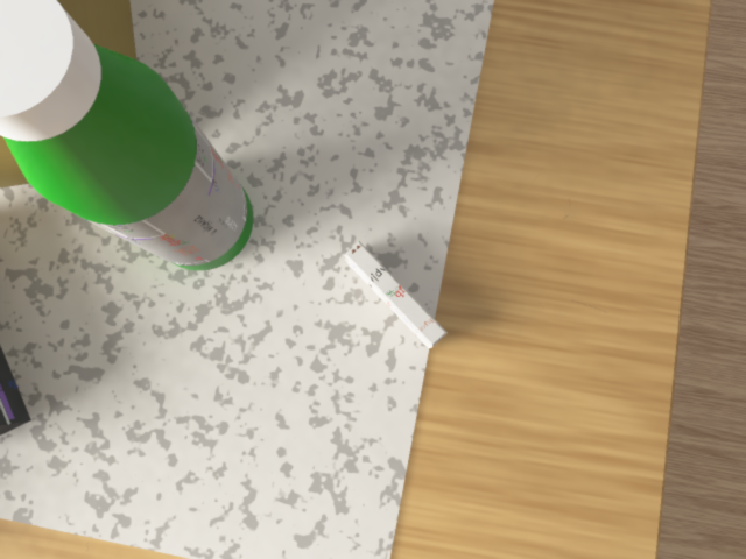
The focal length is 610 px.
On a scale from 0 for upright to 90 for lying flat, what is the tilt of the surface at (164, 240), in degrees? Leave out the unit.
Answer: 0
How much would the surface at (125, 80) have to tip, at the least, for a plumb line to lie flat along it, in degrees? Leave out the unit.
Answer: 19
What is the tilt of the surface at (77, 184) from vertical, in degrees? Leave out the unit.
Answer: 19
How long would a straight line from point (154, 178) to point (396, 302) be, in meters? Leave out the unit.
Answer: 0.11
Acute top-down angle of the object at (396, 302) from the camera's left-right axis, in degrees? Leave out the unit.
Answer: 47
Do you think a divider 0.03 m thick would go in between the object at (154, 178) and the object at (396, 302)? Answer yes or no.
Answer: yes
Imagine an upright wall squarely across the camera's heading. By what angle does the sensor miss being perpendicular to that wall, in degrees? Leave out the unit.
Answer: 8
